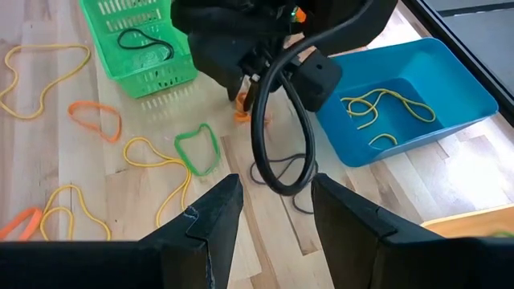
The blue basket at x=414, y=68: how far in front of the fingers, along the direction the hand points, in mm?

The blue basket at x=414, y=68 is 291 mm ahead.

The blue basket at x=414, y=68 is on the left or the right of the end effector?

right

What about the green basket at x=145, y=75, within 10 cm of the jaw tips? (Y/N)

N

